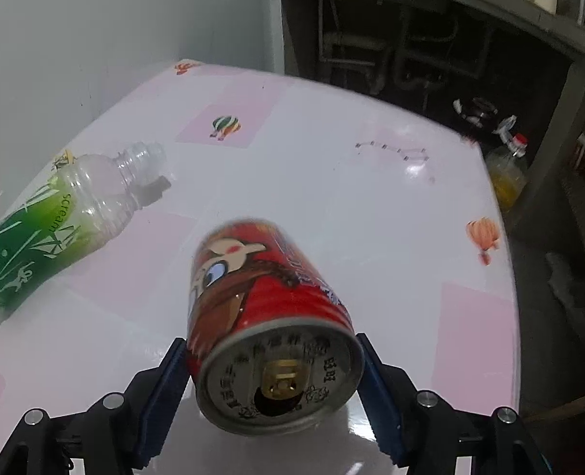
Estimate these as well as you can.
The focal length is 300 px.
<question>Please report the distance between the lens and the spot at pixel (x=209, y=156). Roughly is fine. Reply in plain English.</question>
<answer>Looks like 29 cm.</answer>
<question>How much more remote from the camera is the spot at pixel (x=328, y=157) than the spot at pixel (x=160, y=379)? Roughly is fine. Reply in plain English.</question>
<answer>Something like 21 cm.</answer>
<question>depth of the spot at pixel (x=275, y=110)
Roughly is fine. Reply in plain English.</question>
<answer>I'd estimate 35 cm.</answer>
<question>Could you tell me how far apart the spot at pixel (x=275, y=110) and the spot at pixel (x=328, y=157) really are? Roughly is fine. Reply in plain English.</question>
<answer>The distance is about 12 cm.</answer>
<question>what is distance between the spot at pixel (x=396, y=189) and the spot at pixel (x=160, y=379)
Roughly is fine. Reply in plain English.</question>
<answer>It's about 24 cm.</answer>
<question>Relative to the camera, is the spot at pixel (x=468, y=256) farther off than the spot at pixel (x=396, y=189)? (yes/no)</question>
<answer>No.</answer>
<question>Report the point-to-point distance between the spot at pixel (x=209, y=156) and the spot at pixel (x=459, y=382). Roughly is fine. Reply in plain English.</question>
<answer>It comes to 29 cm.</answer>
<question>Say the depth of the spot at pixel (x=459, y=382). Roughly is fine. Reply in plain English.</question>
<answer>The depth is 15 cm.</answer>
